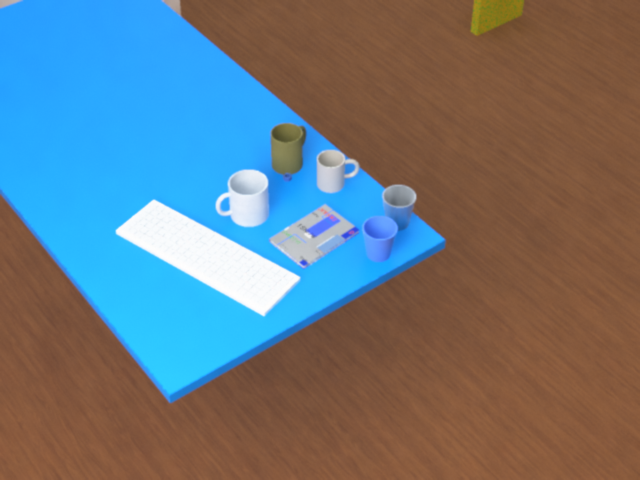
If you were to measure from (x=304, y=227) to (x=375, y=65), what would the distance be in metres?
2.019

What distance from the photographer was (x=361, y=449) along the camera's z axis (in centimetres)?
313.1

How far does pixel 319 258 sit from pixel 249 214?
0.197 meters

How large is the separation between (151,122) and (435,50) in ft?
6.422

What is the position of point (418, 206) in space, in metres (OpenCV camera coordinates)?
(0.344, -0.117, 3.852)

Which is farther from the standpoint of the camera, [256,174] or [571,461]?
[571,461]

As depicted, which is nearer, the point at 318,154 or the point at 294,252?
the point at 294,252

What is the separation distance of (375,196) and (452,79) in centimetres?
185.0

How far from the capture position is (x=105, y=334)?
3434 mm

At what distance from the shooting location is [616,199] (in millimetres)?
3879

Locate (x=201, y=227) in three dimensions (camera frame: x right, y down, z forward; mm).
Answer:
(-274, -29, 2551)

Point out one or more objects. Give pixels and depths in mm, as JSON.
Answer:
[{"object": "mug", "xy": [333, 170], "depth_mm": 2612}, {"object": "cup", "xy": [399, 204], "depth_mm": 2583}]

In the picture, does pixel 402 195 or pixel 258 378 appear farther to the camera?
pixel 258 378

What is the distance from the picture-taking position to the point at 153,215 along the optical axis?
2.580m

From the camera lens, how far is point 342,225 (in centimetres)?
256.6

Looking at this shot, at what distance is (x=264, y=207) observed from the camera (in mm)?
2560

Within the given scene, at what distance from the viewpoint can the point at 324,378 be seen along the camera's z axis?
130.39 inches

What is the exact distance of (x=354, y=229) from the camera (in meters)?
2.556
